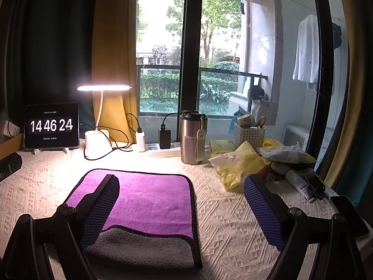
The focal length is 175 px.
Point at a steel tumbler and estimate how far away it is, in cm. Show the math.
Pixel: (192, 137)
Endpoints: (193, 110), (193, 164)
Span in pixels = 164 − 110 = 54 px
Physical span ≈ 17.7 cm
Depth = focal length × physical span ÷ span in pixels = 175 × 17.7 ÷ 54 = 57.4 cm
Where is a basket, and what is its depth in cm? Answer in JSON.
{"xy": [249, 134], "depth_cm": 57.6}
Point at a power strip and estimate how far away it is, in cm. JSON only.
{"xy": [157, 152], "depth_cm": 59.6}
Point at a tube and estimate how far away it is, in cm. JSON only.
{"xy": [300, 182], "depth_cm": 38.8}
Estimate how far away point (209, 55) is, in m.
2.411
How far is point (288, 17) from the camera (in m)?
1.713
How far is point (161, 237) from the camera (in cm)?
26.3
